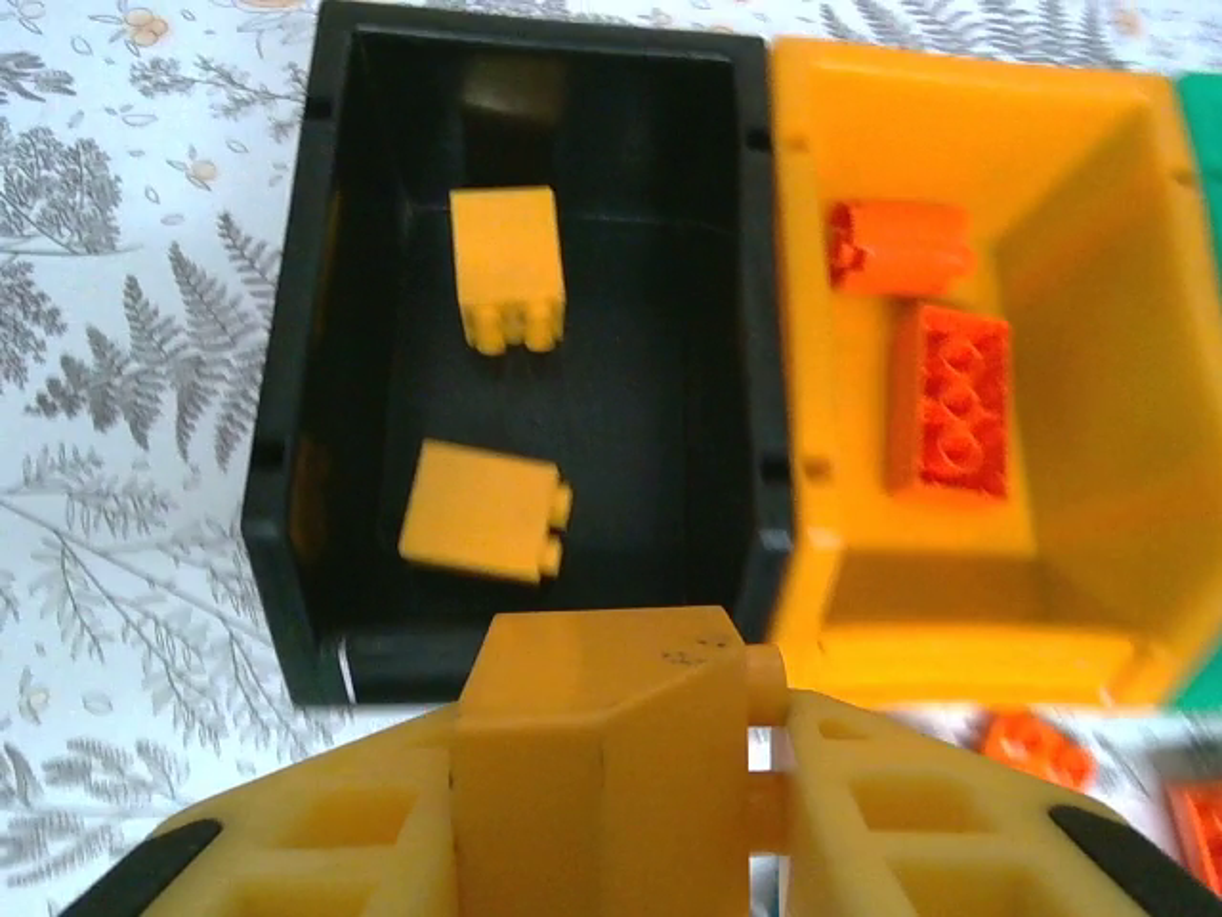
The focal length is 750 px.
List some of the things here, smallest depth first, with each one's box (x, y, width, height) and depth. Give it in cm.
- yellow plastic bin: [773, 40, 449, 665]; 22.3 cm
- red toy block: [980, 713, 116, 78]; 22.6 cm
- red toy block: [888, 304, 122, 195]; 24.3 cm
- red toy block: [829, 201, 147, 95]; 24.5 cm
- black plastic bin: [242, 0, 550, 705]; 25.2 cm

